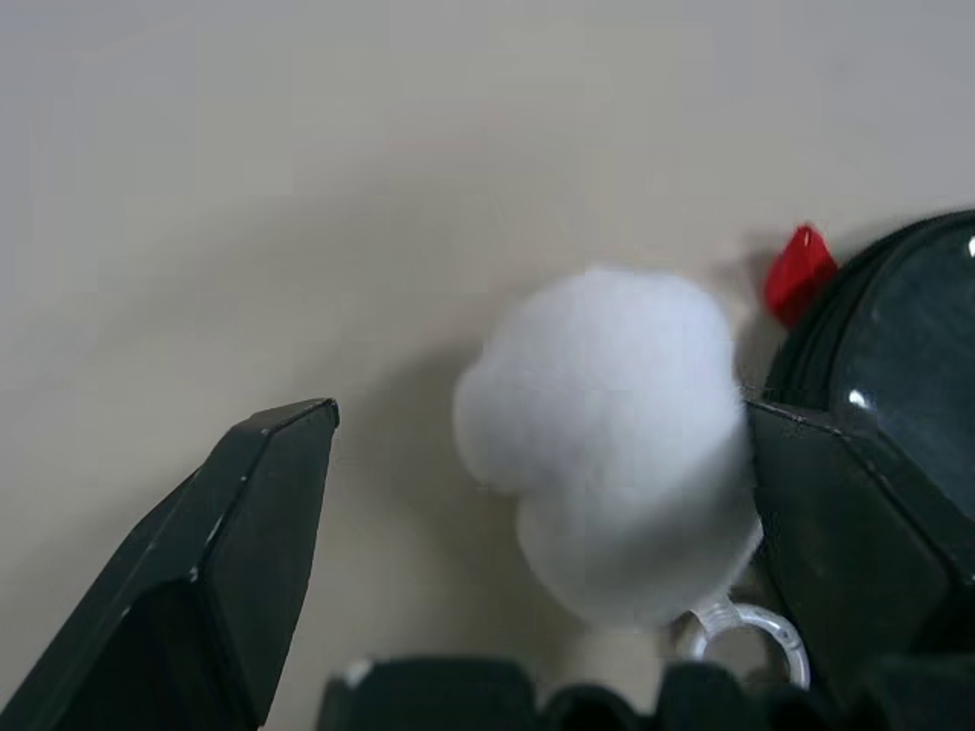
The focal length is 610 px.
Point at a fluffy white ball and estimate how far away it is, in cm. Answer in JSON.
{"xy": [610, 442], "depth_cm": 8.9}
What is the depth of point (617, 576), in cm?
9.2
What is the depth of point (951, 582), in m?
0.059
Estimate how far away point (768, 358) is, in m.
0.142
